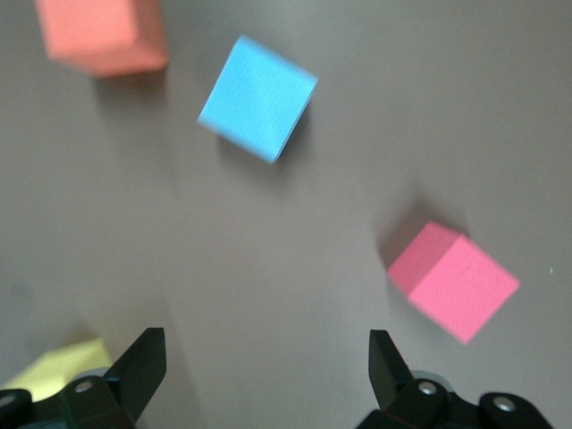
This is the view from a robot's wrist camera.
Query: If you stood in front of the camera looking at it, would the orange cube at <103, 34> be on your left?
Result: no
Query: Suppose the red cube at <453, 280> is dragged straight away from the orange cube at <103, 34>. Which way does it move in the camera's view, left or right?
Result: right
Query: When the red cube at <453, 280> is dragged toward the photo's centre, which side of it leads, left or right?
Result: left
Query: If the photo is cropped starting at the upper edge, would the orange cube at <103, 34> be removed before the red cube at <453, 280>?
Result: yes
